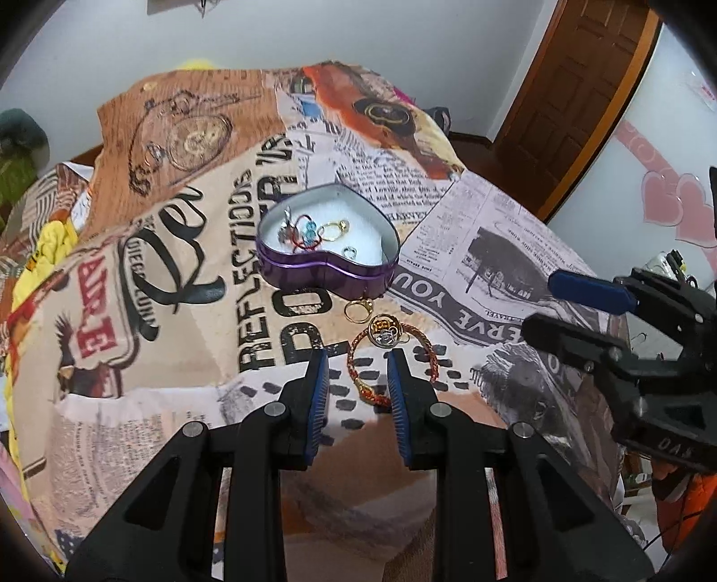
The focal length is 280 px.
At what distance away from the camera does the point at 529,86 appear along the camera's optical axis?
126.8 cm

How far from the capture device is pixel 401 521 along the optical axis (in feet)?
0.29

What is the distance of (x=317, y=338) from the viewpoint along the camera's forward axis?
167mm

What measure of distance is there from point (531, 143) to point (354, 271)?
203.8 centimetres

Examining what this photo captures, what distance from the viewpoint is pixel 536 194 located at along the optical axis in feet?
5.18

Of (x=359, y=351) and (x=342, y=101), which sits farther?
(x=342, y=101)

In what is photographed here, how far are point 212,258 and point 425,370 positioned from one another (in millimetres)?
180

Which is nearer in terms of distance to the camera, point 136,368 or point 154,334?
point 136,368

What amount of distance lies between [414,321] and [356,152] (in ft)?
0.72

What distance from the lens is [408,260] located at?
0.23 meters

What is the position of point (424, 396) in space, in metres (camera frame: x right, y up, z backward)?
(0.022, -0.037, -0.088)

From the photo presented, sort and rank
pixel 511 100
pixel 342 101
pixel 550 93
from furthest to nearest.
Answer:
pixel 511 100
pixel 550 93
pixel 342 101

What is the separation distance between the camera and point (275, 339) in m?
0.16

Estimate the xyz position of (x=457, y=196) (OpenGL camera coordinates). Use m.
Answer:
(0.118, 0.110, -0.303)

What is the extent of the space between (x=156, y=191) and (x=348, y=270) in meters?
0.39

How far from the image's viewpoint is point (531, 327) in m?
0.11

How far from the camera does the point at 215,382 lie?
0.14 meters

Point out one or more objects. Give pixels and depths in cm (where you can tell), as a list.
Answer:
- newspaper-print cloth (180, 267): 20.3 cm
- purple heart-shaped tin (287, 262): 17.3 cm
- loose gold ring (359, 307)
- red-gold braided bracelet (432, 361)
- wooden door (578, 85)
